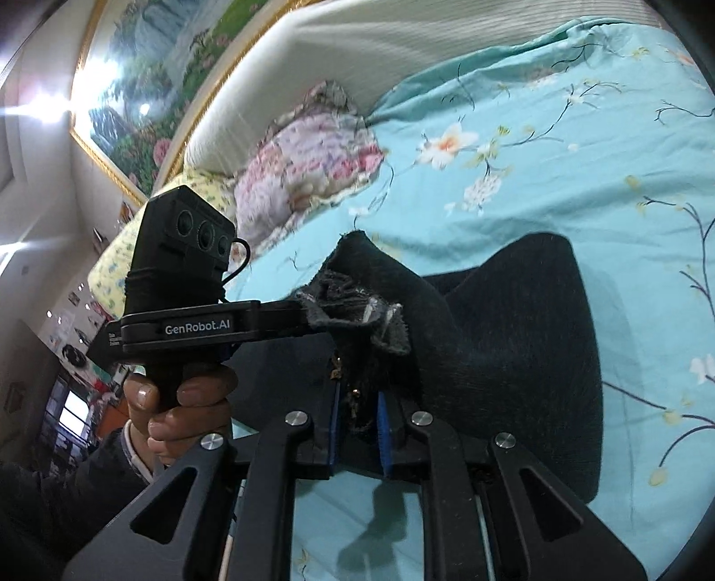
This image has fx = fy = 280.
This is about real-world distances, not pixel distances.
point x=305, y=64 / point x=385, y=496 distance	26.6 inches.
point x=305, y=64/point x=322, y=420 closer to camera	Point x=322, y=420.
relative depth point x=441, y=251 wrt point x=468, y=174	-1.7 inches.
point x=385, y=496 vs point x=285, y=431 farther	Point x=385, y=496.
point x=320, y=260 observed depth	14.8 inches.
